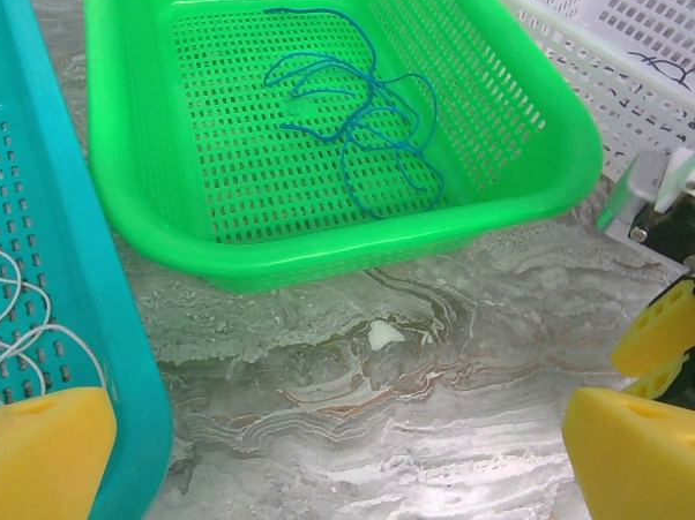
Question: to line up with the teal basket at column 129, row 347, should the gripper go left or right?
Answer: left

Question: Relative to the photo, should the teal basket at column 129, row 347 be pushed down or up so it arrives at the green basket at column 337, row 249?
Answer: up

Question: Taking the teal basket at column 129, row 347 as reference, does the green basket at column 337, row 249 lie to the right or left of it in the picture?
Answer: right

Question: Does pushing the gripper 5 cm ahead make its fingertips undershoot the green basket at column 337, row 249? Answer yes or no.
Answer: Yes.

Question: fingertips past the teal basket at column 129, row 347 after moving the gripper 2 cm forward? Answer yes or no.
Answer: No.

